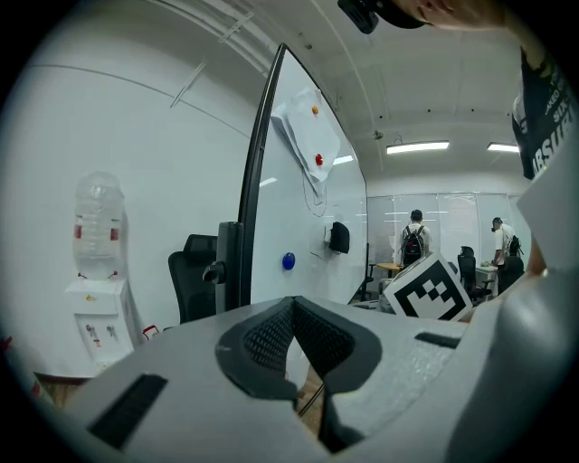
Input: Compared to the spot at pixel x=264, y=125, how much farther from the lens is the spot at pixel x=216, y=214? Tell me briefly.
Output: by 82.3 cm
Input: Could you estimate how far the spot at pixel x=283, y=176 is from the camera? Answer in a sentence.
Output: The spot at pixel x=283, y=176 sits about 22.1 cm away.
Input: Could you estimate how far the spot at pixel x=177, y=144 is from the camera? Tell me briefly.
Output: 71.8 cm from the camera.
